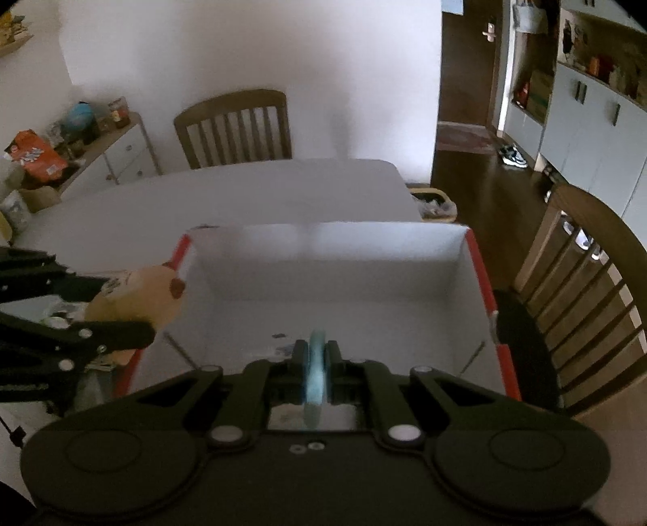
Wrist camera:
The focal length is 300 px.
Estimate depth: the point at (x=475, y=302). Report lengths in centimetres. Around 22cm.
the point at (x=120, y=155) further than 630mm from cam yes
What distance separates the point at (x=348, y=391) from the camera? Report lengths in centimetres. Somewhere near 9cm.
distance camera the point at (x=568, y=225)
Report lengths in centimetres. It's 144cm away.
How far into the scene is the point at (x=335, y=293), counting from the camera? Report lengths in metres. The point at (x=335, y=293) sits about 0.33m away.
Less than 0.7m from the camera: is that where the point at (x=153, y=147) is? no
